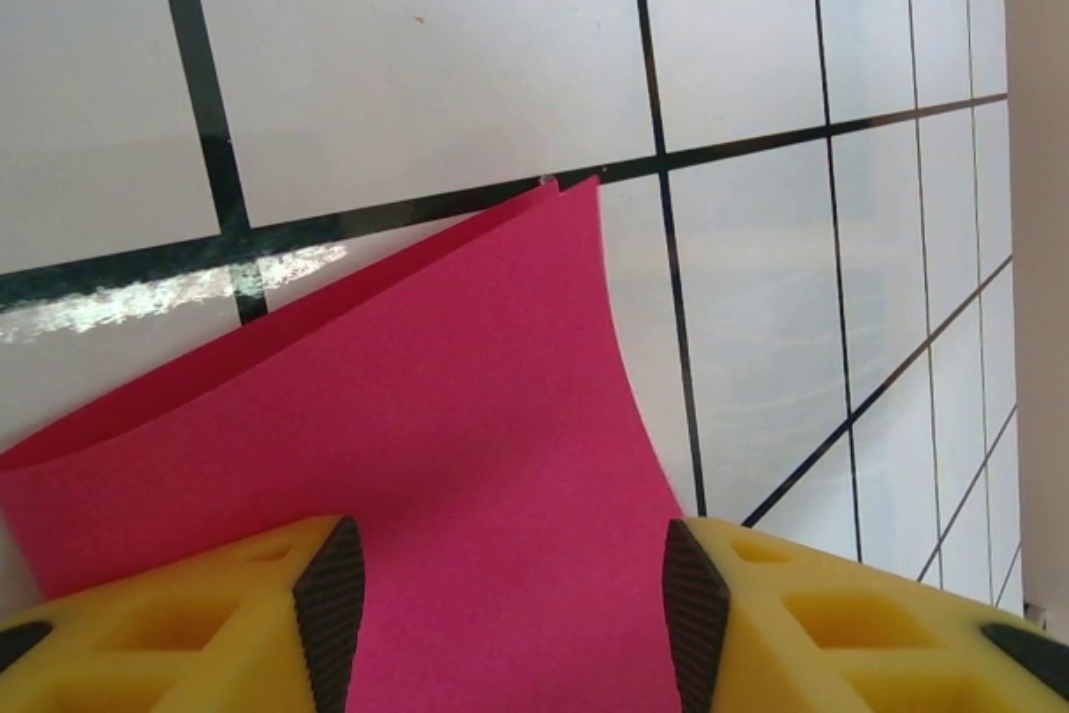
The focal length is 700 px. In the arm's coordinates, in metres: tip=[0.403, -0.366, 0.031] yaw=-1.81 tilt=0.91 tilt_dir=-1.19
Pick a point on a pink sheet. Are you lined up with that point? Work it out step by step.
Pink sheet: at (441, 396)
Going straight down, the gripper lands at: (421, 517)
Gap right in the picture ~ 0.004 m
Gap up in the picture ~ 0.018 m
Picture right, in the arm's axes = (cos(yaw), sin(yaw)) = (cos(-1.81), sin(-1.81)) = (-0.237, -0.972)
Picture up, in the arm's axes = (-sin(yaw), cos(yaw)) = (0.972, -0.237)
Move = gap right * picture right + gap up * picture up = 0.004 * (-0.237, -0.972) + 0.018 * (0.972, -0.237) = (0.017, -0.008) m
New position = tip + move = (0.403, -0.366) + (0.017, -0.008) = (0.420, -0.374) m
Distance to move = sqrt(0.017**2 + (-0.008)**2) = 0.019 m
Lined up (within 0.02 m)? 0.019 < 0.02, so yes
